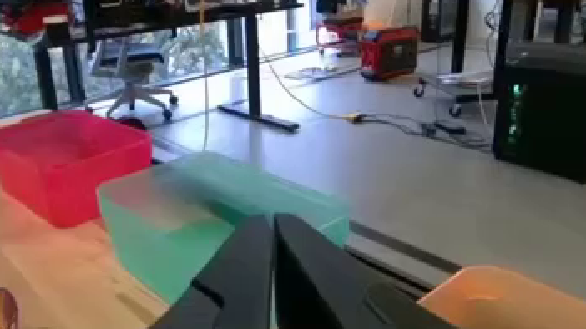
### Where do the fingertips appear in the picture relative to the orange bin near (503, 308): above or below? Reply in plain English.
The fingertips appear above the orange bin near (503, 308) in the picture.

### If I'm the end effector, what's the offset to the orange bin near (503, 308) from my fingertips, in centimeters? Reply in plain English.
15.2 cm to the right, 14.0 cm down and 16.1 cm forward in the gripper frame.

